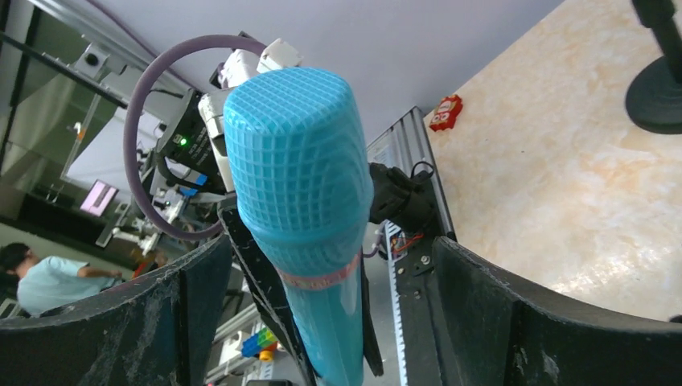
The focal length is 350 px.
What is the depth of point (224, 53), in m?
0.705
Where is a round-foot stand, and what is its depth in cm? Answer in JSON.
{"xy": [655, 92], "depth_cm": 37.6}
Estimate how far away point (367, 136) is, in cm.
84.9
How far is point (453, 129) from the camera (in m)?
0.646
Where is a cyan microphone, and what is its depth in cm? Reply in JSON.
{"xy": [294, 137], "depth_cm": 8.1}
